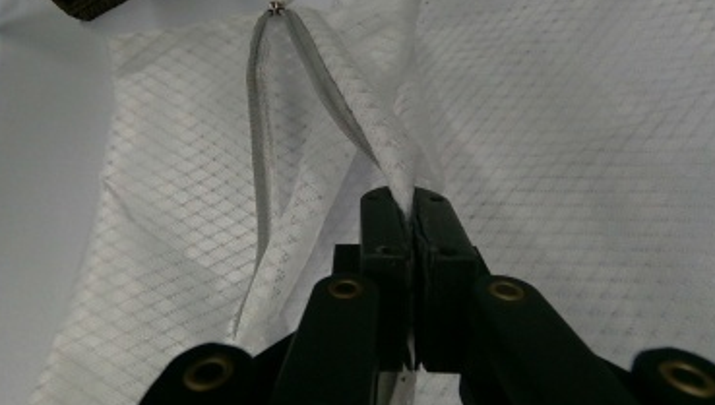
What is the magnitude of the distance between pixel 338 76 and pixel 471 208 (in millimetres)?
77

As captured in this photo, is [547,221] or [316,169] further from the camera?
[316,169]

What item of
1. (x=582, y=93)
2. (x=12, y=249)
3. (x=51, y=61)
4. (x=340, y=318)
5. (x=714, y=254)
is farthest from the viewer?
(x=51, y=61)

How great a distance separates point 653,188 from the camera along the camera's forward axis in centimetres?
16.2

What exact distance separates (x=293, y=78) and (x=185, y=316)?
12.6 cm

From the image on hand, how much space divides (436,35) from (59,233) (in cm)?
22.7

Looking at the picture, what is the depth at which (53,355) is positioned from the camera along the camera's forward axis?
191mm

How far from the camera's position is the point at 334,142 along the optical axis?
190 millimetres

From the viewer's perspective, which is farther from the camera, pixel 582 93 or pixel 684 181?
pixel 582 93

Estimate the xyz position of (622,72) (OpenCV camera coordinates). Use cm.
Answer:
(12.0, -5.9, 18.7)

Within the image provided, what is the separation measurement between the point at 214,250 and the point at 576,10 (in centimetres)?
21.3

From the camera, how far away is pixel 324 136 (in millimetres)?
195

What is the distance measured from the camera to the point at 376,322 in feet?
0.205

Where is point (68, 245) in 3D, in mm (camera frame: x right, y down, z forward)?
(-150, 22, 218)

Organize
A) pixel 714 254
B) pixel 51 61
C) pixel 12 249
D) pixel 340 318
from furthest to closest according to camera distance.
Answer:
pixel 51 61, pixel 12 249, pixel 714 254, pixel 340 318

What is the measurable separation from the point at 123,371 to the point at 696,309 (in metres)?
0.220

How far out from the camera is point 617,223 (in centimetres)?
16.0

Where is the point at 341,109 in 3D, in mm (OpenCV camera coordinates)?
(-6, -38, 169)

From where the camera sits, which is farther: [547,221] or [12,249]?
[12,249]

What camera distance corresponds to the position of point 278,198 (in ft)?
0.649

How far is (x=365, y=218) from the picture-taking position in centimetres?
9.4

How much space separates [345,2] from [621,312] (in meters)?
0.212

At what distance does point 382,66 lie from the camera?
0.214 meters
